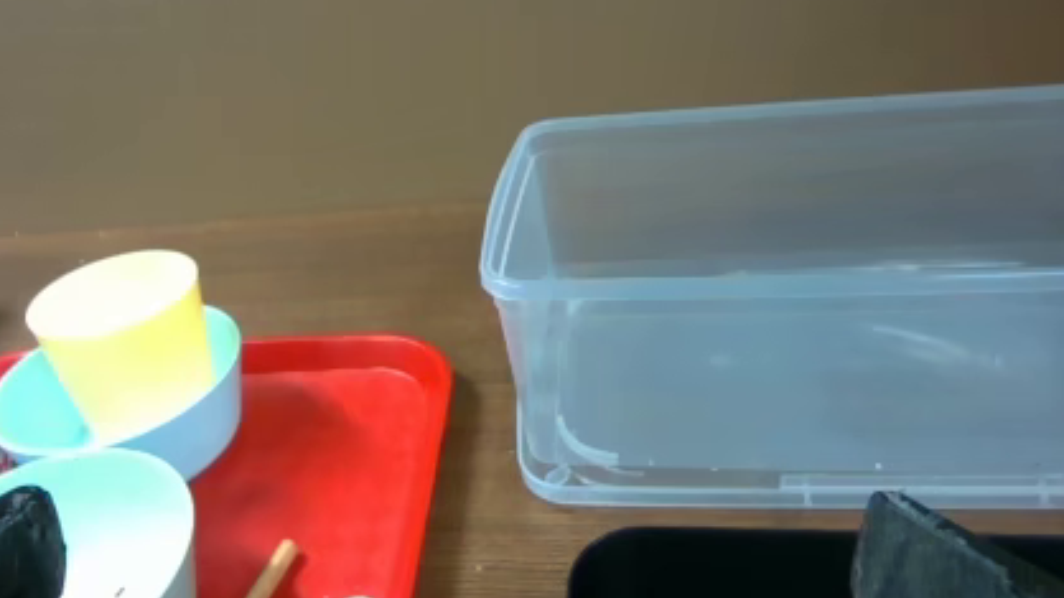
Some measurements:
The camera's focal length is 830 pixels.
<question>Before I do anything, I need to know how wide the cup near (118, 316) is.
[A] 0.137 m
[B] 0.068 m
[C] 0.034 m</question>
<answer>[B]</answer>
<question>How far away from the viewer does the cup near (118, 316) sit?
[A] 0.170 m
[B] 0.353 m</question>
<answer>[B]</answer>
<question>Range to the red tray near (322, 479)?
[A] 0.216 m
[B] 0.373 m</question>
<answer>[B]</answer>
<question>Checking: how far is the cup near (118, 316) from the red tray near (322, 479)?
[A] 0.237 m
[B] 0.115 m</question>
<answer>[B]</answer>
